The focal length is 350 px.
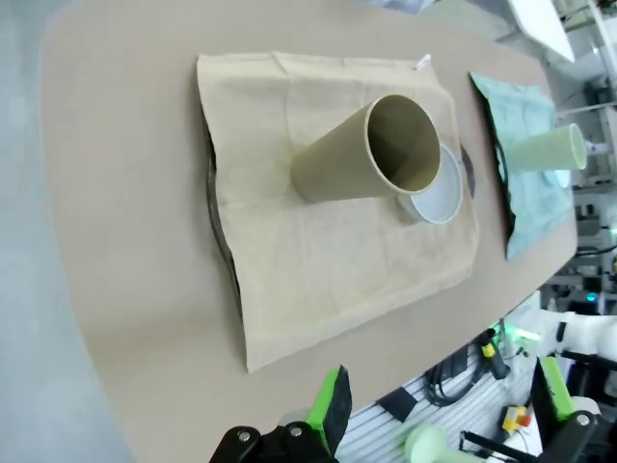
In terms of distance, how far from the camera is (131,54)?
1.034ft

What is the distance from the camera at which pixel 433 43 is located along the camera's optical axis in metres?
0.562

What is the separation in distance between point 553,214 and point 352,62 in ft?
2.130

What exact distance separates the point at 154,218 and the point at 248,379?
213mm

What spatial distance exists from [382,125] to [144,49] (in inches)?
10.82

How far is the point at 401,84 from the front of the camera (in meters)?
0.496

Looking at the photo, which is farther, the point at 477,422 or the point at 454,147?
the point at 477,422

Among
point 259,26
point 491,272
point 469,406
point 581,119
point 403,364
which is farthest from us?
point 581,119

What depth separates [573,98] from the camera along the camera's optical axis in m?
3.255

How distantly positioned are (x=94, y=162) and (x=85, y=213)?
5.3cm

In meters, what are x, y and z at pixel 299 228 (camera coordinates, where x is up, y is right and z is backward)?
(0.011, -0.011, -0.416)

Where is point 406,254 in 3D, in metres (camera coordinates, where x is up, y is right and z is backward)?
(-0.025, 0.142, -0.491)

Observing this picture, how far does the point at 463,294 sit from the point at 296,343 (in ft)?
1.135

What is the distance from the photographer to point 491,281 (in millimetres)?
640

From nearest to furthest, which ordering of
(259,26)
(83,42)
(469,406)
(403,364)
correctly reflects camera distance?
(83,42) → (259,26) → (403,364) → (469,406)

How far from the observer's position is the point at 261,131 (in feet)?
1.267

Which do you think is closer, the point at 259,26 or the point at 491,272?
the point at 259,26

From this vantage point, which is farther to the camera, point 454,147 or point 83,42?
point 454,147

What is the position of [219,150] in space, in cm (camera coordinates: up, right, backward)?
(9.2, -9.5, -35.8)

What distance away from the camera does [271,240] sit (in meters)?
0.395

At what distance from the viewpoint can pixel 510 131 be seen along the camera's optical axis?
2.142ft

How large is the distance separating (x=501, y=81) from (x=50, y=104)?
878mm

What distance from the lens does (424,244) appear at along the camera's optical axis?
51.1 centimetres
